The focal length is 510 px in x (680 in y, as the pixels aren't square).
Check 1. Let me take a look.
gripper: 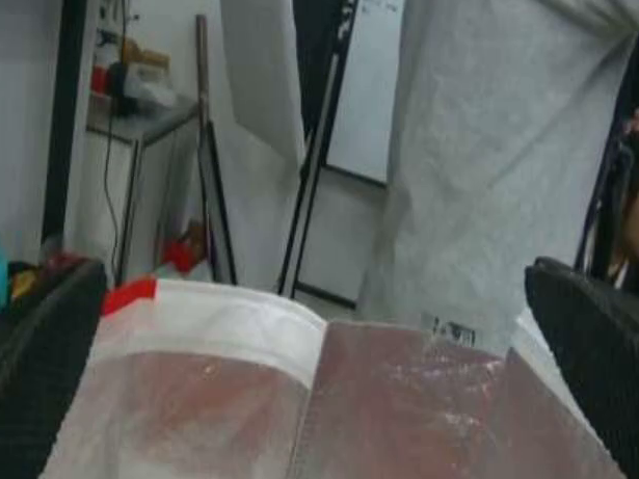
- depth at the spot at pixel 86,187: 5.2 ft
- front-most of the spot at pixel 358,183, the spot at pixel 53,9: the spot at pixel 53,9
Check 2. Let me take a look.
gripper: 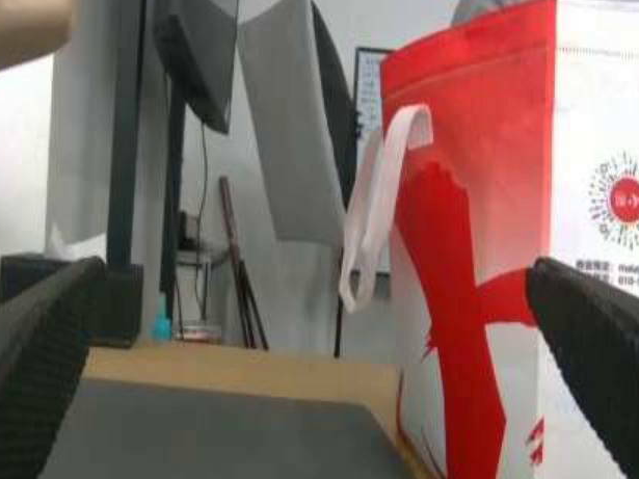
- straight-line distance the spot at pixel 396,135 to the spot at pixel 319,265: 9.3 ft
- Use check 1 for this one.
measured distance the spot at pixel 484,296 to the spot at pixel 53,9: 3.3 ft
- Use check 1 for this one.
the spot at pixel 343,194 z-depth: 9.5 ft
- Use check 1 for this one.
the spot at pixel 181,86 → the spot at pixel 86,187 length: 3.8 ft
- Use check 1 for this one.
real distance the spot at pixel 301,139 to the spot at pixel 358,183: 4.4 ft
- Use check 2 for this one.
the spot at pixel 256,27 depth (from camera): 6.3 ft
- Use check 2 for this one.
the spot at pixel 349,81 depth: 10.1 ft
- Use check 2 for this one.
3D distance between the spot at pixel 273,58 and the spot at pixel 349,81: 4.0 ft
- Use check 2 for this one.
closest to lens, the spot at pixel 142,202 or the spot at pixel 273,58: the spot at pixel 142,202
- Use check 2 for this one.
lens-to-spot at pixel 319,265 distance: 10.6 ft
